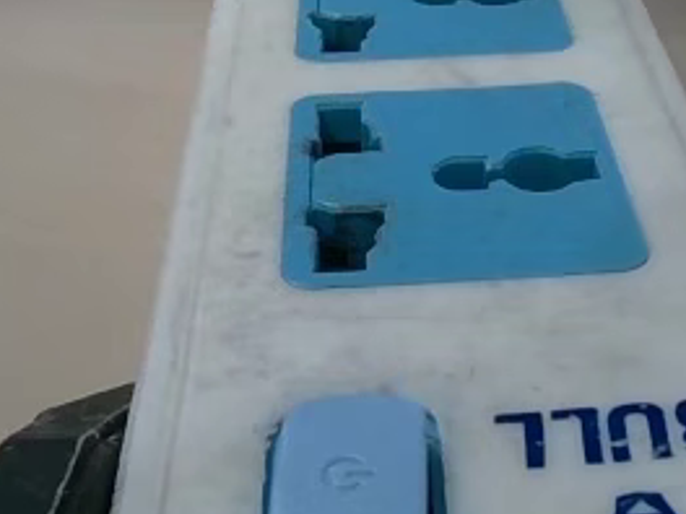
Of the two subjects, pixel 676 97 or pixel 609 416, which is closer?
pixel 609 416

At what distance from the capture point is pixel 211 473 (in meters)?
0.071

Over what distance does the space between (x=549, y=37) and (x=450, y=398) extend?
0.060 m

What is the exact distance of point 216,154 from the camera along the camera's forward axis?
0.107 m

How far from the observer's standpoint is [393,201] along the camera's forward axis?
0.315 feet

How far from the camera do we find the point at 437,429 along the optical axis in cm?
7.3

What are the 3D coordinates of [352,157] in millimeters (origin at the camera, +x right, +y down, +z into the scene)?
(1, -10, 102)

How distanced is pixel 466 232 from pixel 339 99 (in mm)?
27

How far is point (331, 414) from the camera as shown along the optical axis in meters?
0.071

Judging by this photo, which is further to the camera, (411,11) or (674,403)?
(411,11)

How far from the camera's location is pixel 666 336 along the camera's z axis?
7.8cm

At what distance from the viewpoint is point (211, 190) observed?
101 millimetres

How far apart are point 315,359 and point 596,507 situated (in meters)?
0.024

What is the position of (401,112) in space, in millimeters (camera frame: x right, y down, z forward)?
(6, -15, 109)

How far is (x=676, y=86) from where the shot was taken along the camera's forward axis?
0.111 meters

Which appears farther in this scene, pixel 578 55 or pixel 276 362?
pixel 578 55

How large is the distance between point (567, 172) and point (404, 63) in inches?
1.01

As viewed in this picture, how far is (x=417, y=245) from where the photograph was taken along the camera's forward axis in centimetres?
9.0

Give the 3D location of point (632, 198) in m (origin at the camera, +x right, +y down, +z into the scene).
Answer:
(0.027, -0.005, 0.094)

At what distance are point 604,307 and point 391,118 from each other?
36mm
